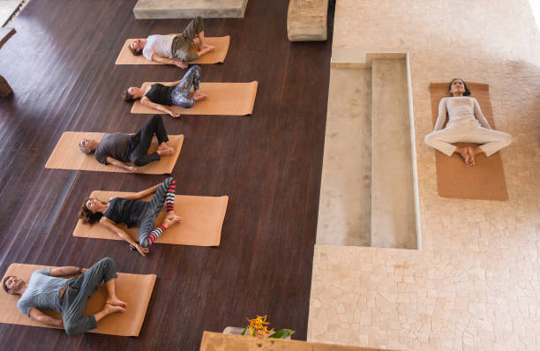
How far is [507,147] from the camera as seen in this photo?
3090mm

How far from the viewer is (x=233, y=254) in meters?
3.21

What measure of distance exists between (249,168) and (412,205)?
152cm

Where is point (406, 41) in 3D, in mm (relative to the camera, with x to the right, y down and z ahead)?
(1415, -1397, 3922)

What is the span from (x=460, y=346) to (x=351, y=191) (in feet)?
4.68

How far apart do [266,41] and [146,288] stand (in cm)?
317

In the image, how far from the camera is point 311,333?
253 cm

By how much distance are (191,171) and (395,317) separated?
88.5 inches

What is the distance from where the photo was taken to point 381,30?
409 cm

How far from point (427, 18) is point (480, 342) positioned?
10.6 ft

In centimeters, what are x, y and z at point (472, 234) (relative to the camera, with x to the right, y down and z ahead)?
(148, 43, 276)

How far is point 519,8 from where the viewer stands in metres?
3.98

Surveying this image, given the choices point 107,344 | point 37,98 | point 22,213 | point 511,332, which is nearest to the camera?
point 511,332

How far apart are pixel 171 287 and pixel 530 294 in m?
2.61

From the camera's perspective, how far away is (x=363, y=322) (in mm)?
2531

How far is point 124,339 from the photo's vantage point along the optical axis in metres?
2.94

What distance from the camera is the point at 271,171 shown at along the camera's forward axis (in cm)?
361

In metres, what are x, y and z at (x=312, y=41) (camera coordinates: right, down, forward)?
(0.51, -1.59, 4.47)

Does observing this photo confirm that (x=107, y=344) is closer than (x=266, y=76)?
Yes

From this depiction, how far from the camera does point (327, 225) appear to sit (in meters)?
3.20

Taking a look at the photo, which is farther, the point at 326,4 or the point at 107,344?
the point at 326,4

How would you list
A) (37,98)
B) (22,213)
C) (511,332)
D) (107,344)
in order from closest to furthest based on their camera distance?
(511,332) < (107,344) < (22,213) < (37,98)
